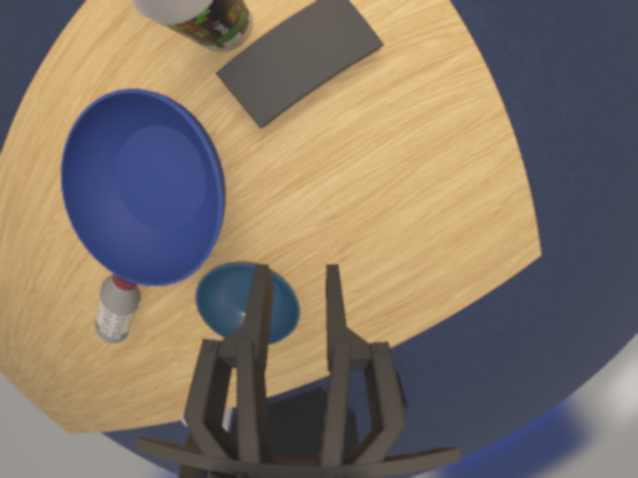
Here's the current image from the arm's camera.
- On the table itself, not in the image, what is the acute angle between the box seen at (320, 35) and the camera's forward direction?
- Approximately 57 deg.
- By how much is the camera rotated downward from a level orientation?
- Approximately 64 deg.
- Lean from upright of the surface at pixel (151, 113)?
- Approximately 43 deg.
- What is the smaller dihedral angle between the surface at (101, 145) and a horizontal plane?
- Approximately 51 deg.
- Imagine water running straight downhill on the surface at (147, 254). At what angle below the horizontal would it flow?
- Approximately 56 deg.
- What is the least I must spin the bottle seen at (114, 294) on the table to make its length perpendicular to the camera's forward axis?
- Approximately 52 deg.
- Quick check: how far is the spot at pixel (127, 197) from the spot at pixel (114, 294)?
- Approximately 103 millimetres.
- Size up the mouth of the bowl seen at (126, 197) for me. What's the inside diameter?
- Approximately 157 millimetres.
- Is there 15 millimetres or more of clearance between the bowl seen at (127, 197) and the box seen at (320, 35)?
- Yes.
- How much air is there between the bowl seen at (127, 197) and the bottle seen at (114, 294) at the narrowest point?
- Approximately 24 millimetres.
